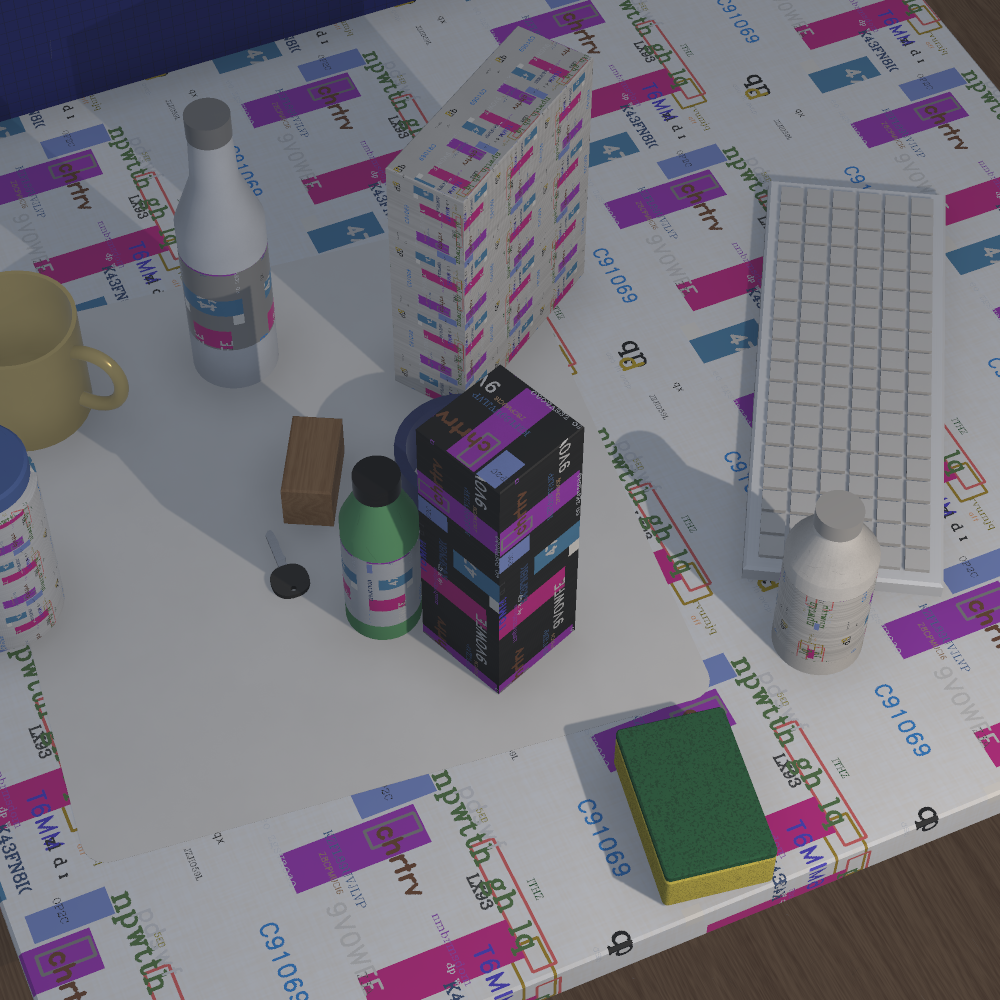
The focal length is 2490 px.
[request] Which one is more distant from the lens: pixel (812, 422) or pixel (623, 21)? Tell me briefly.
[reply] Farther: pixel (623, 21)
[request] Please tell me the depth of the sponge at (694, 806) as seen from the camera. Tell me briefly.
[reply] 1.48 metres or so.
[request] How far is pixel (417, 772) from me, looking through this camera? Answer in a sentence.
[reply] I'd say 1.54 metres.
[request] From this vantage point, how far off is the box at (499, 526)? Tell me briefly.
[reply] Around 1.43 metres.
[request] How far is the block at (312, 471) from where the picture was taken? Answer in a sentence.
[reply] The depth is 1.64 metres.
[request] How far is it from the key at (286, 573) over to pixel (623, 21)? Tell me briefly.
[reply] About 0.59 metres apart.
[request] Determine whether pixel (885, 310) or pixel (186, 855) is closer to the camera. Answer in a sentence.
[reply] Pixel (186, 855) is in front.
